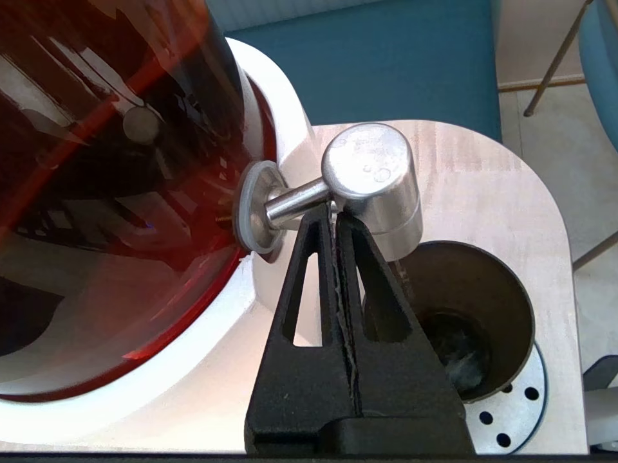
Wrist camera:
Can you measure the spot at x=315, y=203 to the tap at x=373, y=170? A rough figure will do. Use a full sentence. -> In the real scene, the spot at x=315, y=203 and the tap at x=373, y=170 are separated by 2 cm, point to point.
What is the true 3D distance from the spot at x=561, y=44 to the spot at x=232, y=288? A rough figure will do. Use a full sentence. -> The 3D distance between the spot at x=561, y=44 and the spot at x=232, y=288 comes to 134 cm.
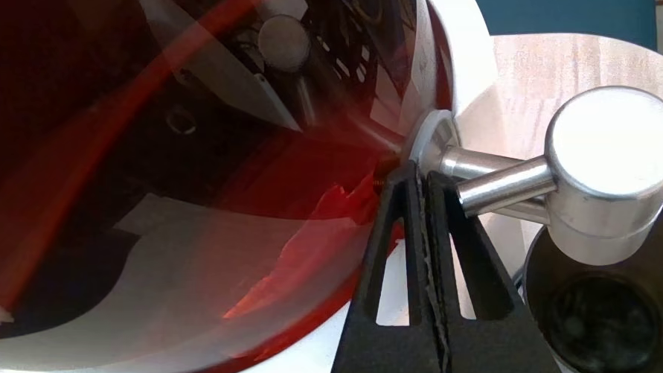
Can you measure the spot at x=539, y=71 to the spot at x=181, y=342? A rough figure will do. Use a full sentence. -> In the real scene, the spot at x=539, y=71 and the spot at x=181, y=342 are separated by 38 cm, point to point.
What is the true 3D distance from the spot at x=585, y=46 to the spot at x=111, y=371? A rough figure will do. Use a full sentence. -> The 3D distance between the spot at x=585, y=46 and the spot at x=111, y=371 comes to 42 cm.
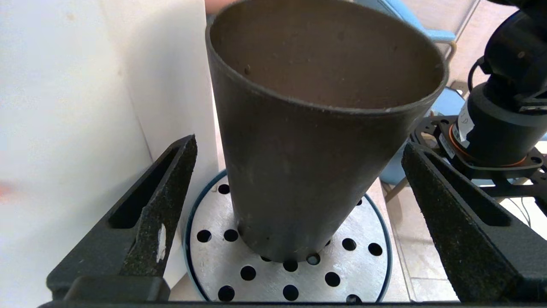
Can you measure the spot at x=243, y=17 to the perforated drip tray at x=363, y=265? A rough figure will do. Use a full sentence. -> In the real scene, the spot at x=243, y=17 and the perforated drip tray at x=363, y=265 are separated by 14 cm, point to point.
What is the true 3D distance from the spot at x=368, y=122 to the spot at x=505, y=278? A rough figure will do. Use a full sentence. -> The 3D distance between the spot at x=368, y=122 and the spot at x=505, y=278 comes to 5 cm.
